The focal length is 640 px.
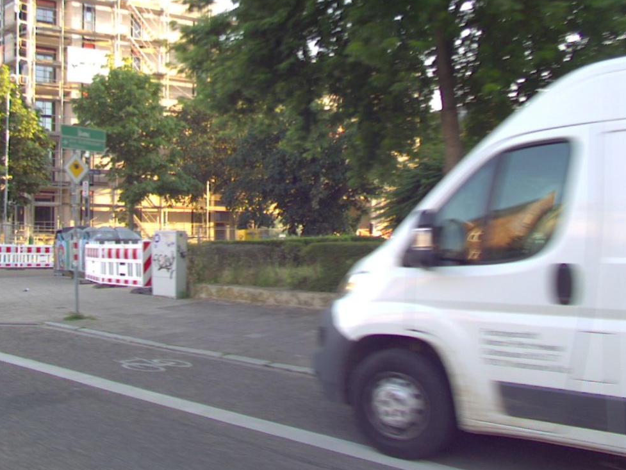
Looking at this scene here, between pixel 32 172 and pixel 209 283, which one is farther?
pixel 32 172

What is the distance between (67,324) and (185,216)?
1231 inches

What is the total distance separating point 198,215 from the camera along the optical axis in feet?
124

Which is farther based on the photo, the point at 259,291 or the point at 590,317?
the point at 259,291

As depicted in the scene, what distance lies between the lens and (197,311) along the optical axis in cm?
1207

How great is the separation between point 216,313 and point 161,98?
15.8 m

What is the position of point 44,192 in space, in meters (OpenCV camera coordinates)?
(-16.67, -2.59, 38.01)

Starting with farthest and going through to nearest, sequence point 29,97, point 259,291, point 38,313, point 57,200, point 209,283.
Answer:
point 57,200
point 29,97
point 209,283
point 259,291
point 38,313

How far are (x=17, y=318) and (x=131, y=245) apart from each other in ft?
15.0

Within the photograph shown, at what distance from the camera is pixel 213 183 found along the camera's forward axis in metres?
36.1

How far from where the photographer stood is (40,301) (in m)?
13.0

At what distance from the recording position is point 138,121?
74.2 feet

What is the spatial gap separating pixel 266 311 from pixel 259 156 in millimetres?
16459

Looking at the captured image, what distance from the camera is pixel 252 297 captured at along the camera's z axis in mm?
12799

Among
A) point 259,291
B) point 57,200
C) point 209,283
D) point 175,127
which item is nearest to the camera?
point 259,291

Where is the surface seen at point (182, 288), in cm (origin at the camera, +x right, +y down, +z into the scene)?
(-286, 114, 1369)

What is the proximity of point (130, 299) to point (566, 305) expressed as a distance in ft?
37.3

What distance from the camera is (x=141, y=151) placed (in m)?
24.3

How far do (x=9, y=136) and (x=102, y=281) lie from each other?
58.7ft

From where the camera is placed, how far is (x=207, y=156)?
34.0 metres

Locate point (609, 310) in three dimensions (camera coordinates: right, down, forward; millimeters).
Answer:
(1510, 372, 3494)

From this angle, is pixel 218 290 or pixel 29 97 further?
pixel 29 97

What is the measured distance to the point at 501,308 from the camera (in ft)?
12.5
